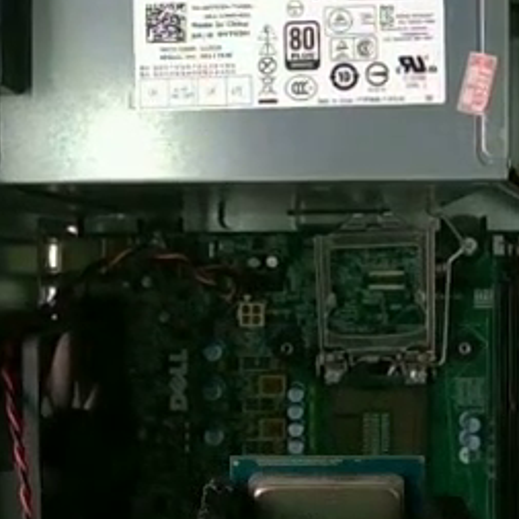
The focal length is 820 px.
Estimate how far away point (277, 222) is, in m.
0.353
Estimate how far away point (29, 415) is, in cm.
20.5
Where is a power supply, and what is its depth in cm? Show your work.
Position in the image: (249, 97)
Edges: (33, 22), (506, 20)
Size in pixels = sqrt((506 - 33)^2 + (22 - 20)^2) = 473 px
Actual size ≈ 11.9 cm
Distance from the camera = focal length * actual size / size in pixels = 820 * 11.9 / 473 = 20.6 cm
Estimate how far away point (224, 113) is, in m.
0.204
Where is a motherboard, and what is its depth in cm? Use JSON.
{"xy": [269, 396], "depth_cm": 34.5}
